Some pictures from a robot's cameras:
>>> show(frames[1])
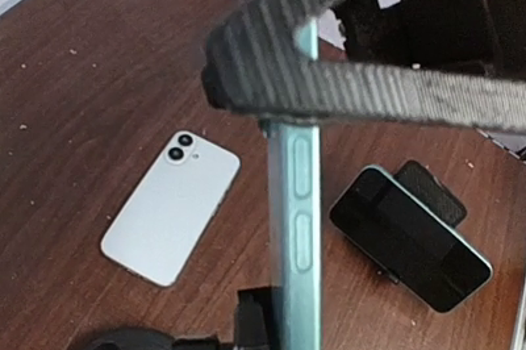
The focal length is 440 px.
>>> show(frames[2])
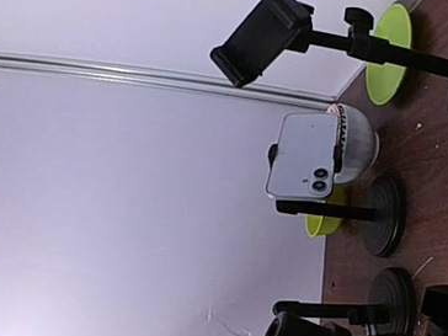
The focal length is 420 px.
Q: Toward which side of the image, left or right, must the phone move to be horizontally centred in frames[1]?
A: right
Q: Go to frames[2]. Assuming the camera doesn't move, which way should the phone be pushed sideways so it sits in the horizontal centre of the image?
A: left
